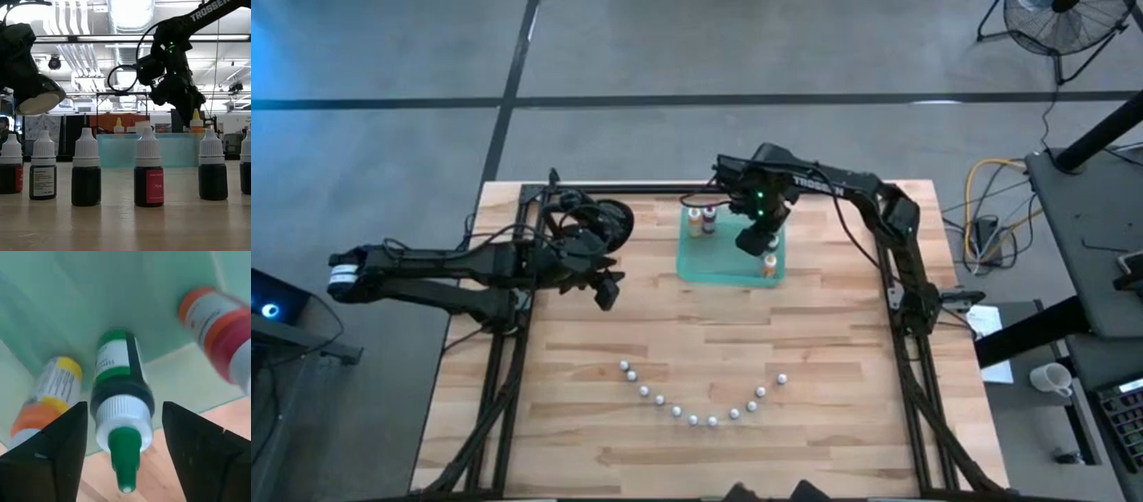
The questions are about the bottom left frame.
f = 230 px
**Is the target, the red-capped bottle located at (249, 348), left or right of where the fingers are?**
Confirmed: right.

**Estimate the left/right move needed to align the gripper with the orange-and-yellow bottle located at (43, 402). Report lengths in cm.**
Around 5.0cm to the left.

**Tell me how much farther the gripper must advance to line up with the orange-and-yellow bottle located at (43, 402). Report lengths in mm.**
Still 26mm.

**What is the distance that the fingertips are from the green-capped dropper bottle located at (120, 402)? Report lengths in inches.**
The fingertips are 0.5in from the green-capped dropper bottle located at (120, 402).

